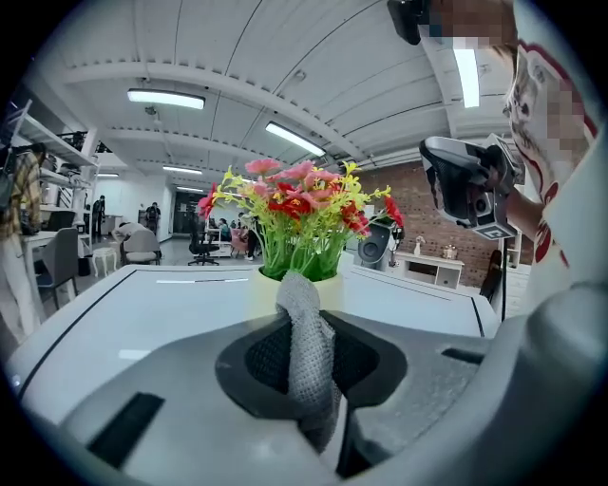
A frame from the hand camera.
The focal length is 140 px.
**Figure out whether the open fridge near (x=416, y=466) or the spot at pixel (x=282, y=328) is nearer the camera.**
I'd need a view that shows the open fridge, and this one doesn't.

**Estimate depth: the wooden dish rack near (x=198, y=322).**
I don't see a wooden dish rack.

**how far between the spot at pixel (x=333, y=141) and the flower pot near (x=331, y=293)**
about 313 cm

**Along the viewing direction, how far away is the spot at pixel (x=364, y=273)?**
about 49 cm

